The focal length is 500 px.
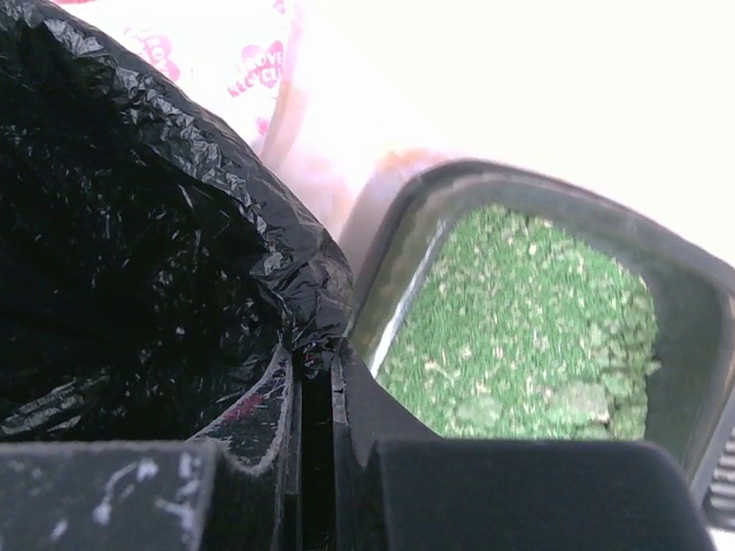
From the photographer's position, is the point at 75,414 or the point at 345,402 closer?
the point at 345,402

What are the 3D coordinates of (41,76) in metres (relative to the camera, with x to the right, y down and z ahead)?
(-0.091, -0.056, 0.133)

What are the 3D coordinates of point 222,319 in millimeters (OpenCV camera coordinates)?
(-51, 15, 170)

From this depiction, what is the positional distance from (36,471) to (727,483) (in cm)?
50.4

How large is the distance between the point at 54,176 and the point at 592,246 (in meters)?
0.37

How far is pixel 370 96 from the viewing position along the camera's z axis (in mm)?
397

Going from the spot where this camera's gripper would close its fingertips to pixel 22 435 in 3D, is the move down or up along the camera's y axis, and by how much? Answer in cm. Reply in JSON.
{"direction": "down", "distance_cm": 4.2}

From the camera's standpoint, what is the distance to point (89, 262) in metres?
0.18

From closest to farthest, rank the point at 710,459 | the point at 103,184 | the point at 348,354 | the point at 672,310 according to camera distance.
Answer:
the point at 348,354 < the point at 103,184 < the point at 710,459 < the point at 672,310

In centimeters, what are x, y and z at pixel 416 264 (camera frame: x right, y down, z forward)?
(2.8, -0.6, 29.2)

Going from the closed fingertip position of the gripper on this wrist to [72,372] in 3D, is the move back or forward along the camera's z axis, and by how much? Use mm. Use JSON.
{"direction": "forward", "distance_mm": 45}

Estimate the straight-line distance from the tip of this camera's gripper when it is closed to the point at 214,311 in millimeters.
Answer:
47

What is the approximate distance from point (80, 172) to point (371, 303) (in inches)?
7.52

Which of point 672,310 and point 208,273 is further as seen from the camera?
point 672,310

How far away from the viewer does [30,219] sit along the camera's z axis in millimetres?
172

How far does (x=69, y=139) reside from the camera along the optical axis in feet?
0.50

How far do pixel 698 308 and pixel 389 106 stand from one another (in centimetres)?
26.9

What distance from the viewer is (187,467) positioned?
3.2 cm

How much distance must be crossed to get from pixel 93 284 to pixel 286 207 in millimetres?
109

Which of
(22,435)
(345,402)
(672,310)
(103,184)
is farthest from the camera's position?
(672,310)

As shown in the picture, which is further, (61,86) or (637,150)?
(637,150)

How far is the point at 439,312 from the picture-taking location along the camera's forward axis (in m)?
0.37

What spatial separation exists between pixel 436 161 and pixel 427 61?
0.08 m

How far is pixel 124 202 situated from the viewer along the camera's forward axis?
0.534 feet

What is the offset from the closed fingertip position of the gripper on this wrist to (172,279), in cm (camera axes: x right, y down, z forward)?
(-5.7, -2.0, 2.5)

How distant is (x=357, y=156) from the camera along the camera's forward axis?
395 millimetres

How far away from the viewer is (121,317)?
18.9 centimetres
